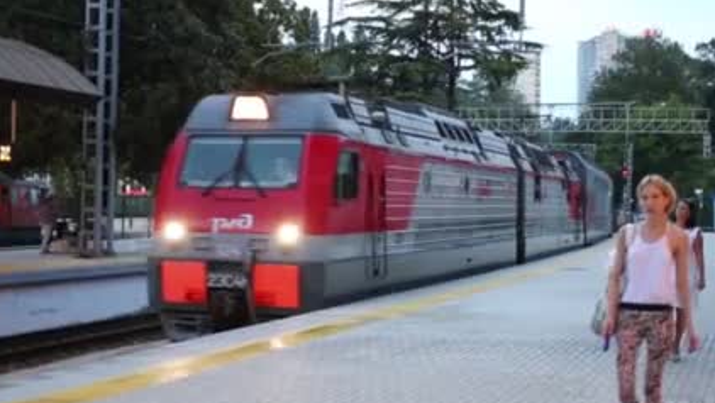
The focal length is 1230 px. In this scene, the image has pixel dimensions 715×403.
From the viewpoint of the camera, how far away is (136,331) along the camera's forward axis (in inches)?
836

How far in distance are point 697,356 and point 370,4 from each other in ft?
111

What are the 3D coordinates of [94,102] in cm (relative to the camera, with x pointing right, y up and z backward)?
(-564, 212, -2653)

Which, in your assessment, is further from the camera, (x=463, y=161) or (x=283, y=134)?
(x=463, y=161)

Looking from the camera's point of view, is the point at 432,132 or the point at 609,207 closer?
the point at 432,132

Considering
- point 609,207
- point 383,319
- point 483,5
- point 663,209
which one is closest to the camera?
point 663,209

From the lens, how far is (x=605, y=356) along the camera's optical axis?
495 inches

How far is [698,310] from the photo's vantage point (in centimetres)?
1804

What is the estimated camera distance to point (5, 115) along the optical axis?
33117 millimetres

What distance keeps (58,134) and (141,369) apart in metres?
23.2

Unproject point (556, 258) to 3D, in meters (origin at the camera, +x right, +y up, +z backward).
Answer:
(5.35, -1.52, -32.96)

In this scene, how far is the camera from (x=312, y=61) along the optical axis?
4998 centimetres

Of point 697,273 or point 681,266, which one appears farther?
point 697,273

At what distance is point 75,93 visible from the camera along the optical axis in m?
25.5

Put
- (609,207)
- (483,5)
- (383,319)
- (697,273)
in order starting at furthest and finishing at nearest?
(609,207), (483,5), (383,319), (697,273)

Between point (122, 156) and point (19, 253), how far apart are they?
419 cm

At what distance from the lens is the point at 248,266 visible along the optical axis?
621 inches

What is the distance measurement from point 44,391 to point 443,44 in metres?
35.8

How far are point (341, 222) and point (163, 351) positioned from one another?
13.9 ft

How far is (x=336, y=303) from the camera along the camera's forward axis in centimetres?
1693

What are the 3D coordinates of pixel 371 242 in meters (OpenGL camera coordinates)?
(0.21, -0.60, -17.86)

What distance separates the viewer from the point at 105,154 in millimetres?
29632

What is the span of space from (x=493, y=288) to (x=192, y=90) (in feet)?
45.8
